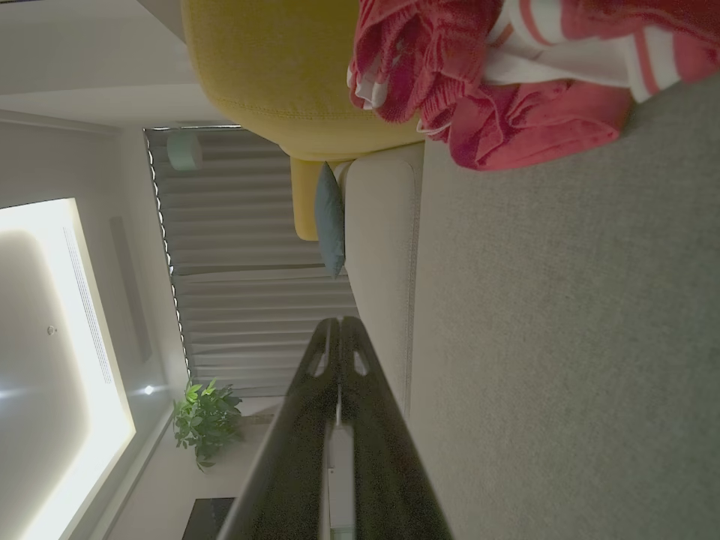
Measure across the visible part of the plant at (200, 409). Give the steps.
True span ≈ 67.8 cm
Edge pixels: (185, 392), (229, 443)
Apparent span = √((229 − 185)² + (443 − 392)²) = 67 px
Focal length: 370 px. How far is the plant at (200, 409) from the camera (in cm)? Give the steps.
Distance from the camera = focal length × true span ÷ apparent span = 370 × 67.8 ÷ 67 = 374.4 cm
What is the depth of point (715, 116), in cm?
10.3
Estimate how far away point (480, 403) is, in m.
0.257
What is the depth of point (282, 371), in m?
4.384
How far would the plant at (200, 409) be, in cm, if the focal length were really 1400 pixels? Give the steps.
Distance from the camera = focal length × true span ÷ apparent span = 1400 × 67.8 ÷ 67 = 1416.7 cm
